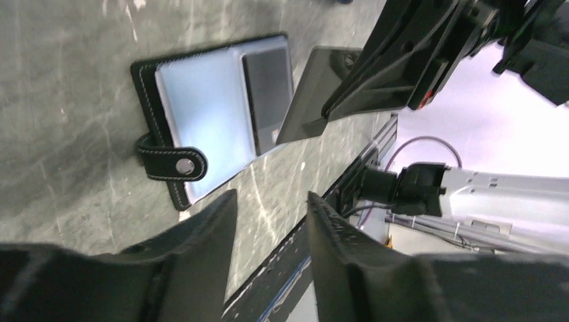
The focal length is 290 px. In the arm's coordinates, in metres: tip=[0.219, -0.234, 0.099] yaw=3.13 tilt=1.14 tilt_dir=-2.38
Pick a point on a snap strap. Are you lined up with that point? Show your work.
Snap strap: at (174, 164)
Where the gripper would land, going straight down: (165, 173)
Offset right in the image ≈ -0.014 m, after correcting for the viewing angle (in raw pixels, the point is right of the landing spot)
Offset up in the image ≈ 0.013 m
Image right, in the arm's axes = (cos(yaw), sin(yaw)) = (cos(3.13), sin(3.13)) = (-1.000, 0.012)
Image up, in the arm's axes = (-sin(yaw), cos(yaw)) = (-0.012, -1.000)
Move = offset right × image right + offset up × image up = -0.014 × (-1.000, 0.012) + 0.013 × (-0.012, -1.000) = (0.014, -0.013) m
Target = tip + move = (0.219, -0.234) + (0.014, -0.013) = (0.233, -0.247) m
Length of the move = √(0.014² + (-0.013)²) = 0.019 m
Lined up (within 0.02 m)? 0.019 < 0.02, so yes
